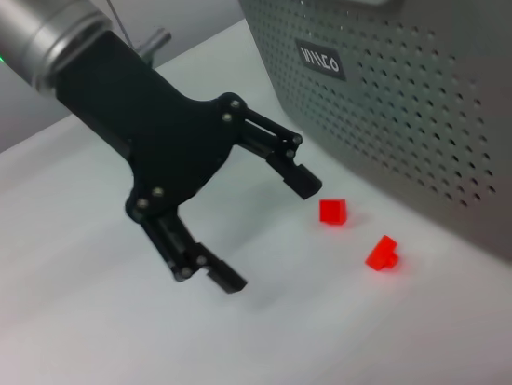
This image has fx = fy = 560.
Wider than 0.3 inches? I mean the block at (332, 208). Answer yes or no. yes
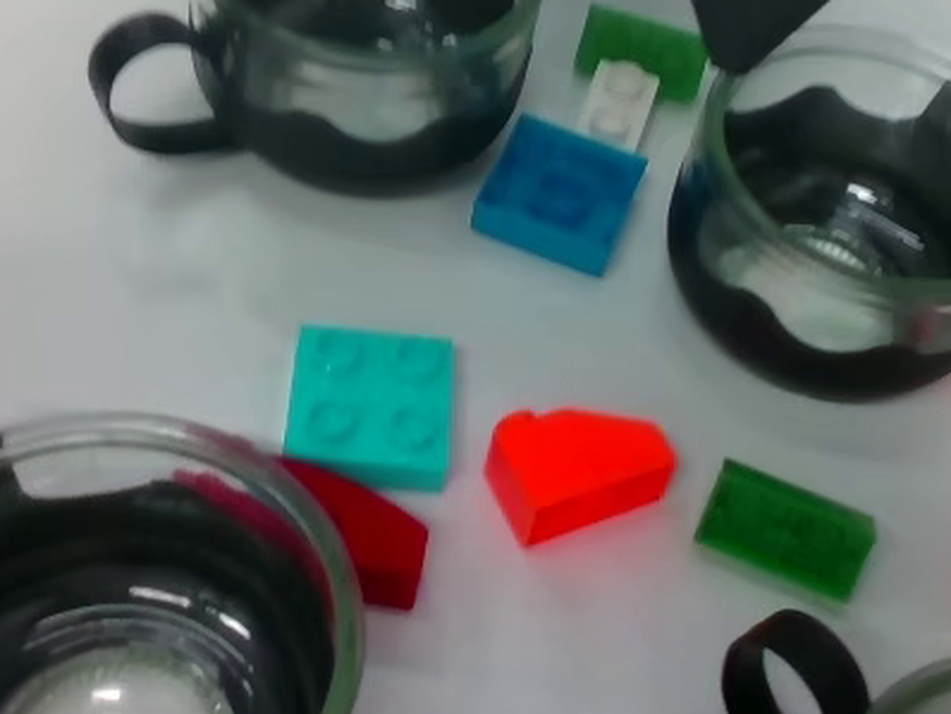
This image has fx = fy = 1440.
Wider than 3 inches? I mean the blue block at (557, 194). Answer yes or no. no
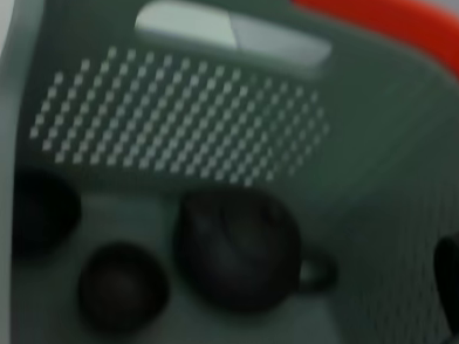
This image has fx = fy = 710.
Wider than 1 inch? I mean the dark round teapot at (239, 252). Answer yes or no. yes
